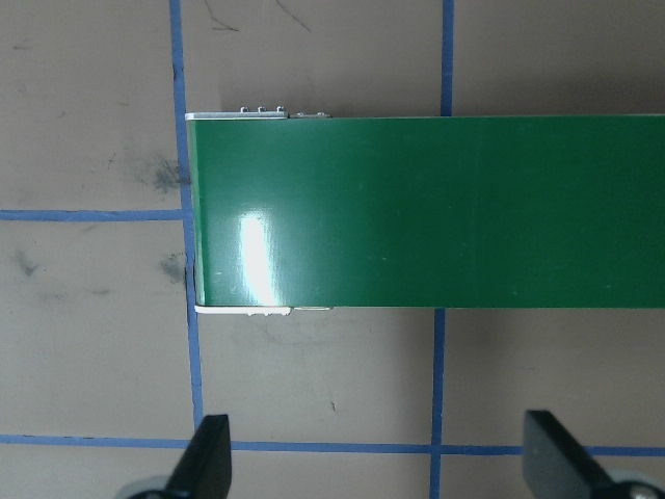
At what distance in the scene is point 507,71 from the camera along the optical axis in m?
0.425

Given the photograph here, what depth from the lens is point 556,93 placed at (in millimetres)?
426

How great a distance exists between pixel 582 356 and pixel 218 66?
43.7cm

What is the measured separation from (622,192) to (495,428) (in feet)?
0.835

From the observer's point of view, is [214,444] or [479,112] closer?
[214,444]

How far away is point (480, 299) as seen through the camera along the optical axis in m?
0.387

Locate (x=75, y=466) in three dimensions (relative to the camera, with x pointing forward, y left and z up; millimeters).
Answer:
(508, 278, -231)

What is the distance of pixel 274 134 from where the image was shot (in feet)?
1.232

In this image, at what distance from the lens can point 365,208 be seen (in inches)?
15.06

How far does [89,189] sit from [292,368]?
0.261 meters

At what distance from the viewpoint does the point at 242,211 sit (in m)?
0.387

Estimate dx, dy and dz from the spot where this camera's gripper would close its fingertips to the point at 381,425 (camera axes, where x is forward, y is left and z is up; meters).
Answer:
(0.322, -0.033, -0.119)

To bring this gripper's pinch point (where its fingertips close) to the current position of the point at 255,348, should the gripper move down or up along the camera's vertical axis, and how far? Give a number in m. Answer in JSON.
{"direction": "down", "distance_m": 0.041}

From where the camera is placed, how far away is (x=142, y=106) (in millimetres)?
445

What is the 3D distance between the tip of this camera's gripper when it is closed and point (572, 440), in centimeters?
6.1

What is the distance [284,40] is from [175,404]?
0.371 metres

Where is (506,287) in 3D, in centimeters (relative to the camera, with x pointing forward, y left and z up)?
(38.5, -13.6, -3.1)

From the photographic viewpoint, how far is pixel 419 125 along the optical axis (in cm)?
37.1

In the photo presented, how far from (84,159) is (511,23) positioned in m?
0.409

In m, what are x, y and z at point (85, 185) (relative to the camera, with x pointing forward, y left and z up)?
(0.460, 0.241, 0.060)

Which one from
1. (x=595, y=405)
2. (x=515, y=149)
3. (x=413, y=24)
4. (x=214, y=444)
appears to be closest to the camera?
(x=214, y=444)

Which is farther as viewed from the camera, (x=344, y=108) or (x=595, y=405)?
(x=595, y=405)

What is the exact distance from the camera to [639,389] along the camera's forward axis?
1.521 feet

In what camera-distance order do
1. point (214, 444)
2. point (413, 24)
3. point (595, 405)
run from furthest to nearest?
point (595, 405) > point (413, 24) > point (214, 444)

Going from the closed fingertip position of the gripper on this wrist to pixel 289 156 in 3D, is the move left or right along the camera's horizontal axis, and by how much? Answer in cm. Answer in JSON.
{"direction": "left", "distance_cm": 4.9}

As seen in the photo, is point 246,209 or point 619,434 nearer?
point 246,209

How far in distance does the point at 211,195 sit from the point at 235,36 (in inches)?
6.12
